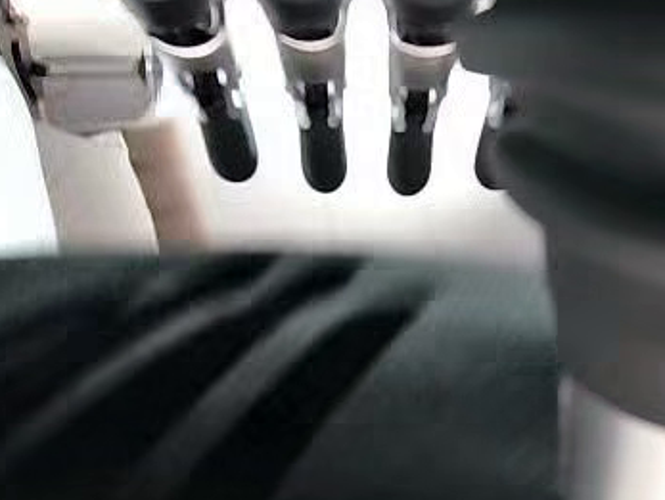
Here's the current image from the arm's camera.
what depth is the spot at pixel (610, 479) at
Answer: 72 mm
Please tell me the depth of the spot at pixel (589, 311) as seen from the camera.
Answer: 63 mm
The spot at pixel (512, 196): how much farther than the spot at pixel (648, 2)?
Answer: 21 mm
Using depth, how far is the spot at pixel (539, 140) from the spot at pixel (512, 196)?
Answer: 7 mm
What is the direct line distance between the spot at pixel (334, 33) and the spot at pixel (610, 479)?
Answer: 119 mm
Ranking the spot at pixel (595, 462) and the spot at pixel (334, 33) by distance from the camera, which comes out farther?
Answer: the spot at pixel (334, 33)
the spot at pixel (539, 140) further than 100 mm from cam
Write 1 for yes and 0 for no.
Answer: 0
